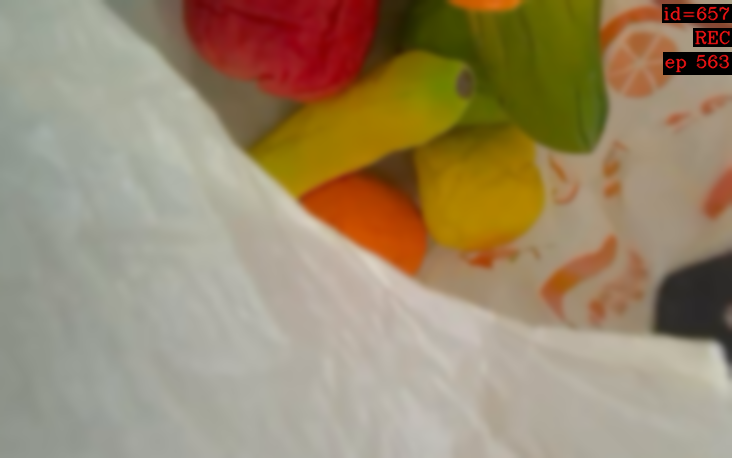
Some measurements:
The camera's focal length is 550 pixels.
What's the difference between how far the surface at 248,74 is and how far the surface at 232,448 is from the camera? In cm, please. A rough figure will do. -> 12
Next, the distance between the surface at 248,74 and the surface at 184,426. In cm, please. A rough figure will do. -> 15
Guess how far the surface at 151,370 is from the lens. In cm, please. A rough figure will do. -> 8
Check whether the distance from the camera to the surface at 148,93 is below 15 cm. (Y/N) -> Y
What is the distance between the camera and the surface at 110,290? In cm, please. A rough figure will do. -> 8
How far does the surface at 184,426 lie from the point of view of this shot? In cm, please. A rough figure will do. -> 8
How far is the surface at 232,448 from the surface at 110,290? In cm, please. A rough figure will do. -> 2
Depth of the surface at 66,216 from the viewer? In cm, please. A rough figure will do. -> 8
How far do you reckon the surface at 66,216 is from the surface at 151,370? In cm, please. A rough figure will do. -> 2
